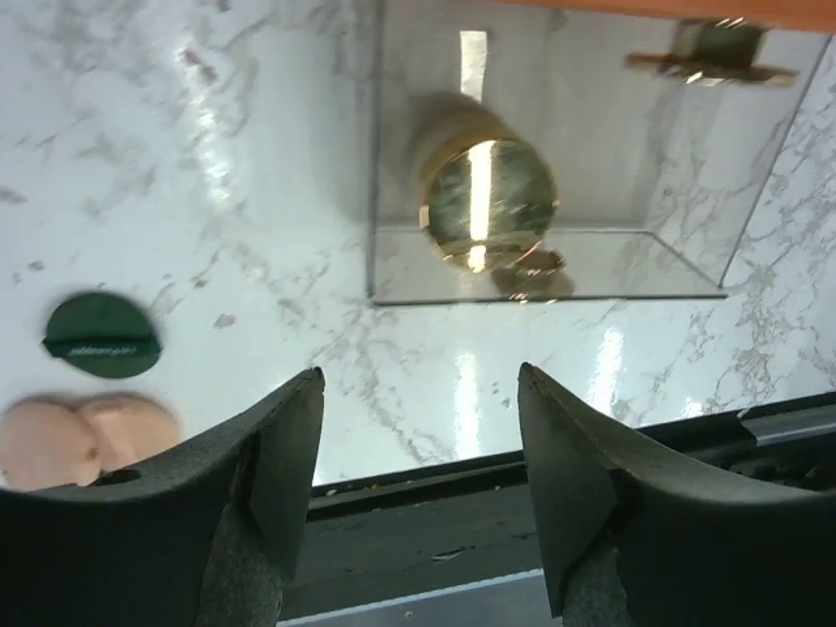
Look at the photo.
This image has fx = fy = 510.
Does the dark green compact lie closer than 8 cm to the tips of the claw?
Nope.

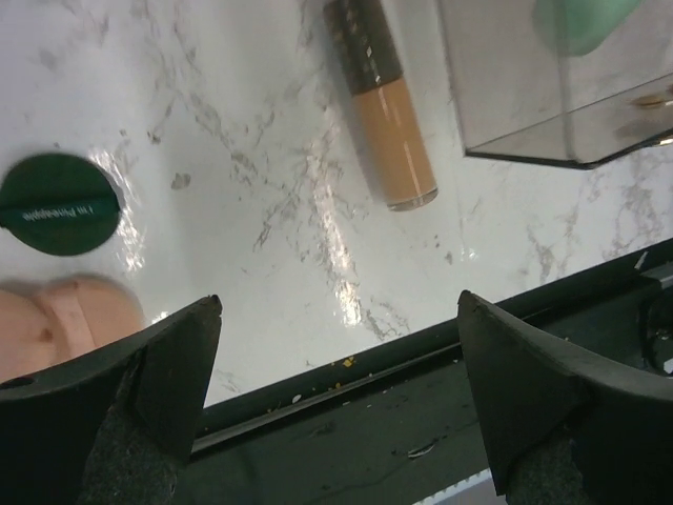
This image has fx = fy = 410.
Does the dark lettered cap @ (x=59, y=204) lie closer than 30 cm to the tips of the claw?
Yep.

